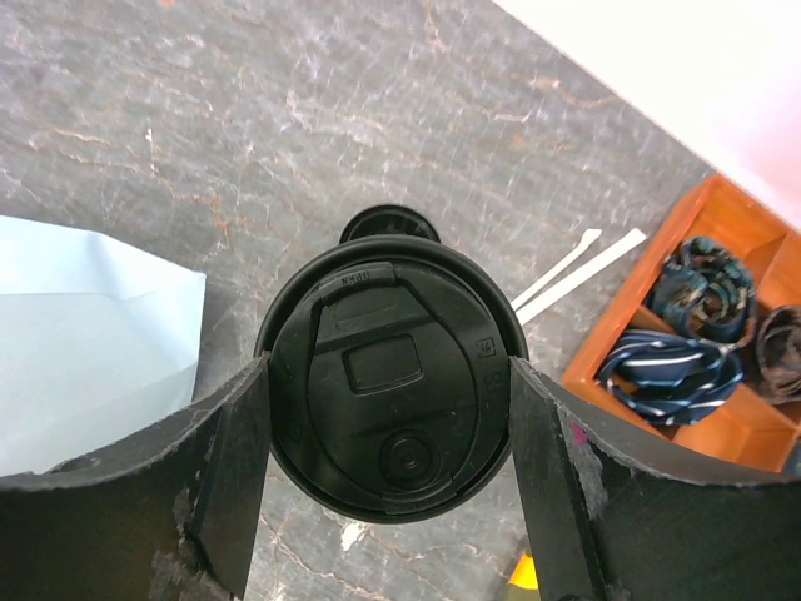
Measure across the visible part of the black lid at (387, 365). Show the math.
Real size ≈ 8.7 cm
Edges: (359, 519), (412, 238)
Size in the image = √((412 - 359)² + (519 - 238)²) = 286 px
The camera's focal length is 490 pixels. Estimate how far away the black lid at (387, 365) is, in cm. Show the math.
Distance from the camera = focal length × real size / size in the image = 490 × 8.7 / 286 = 14.9 cm
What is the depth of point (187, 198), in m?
0.440
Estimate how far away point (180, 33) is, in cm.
48.9
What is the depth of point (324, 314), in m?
0.142
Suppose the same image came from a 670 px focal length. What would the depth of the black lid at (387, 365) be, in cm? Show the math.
Distance from the camera = focal length × real size / size in the image = 670 × 8.7 / 286 = 20.4 cm
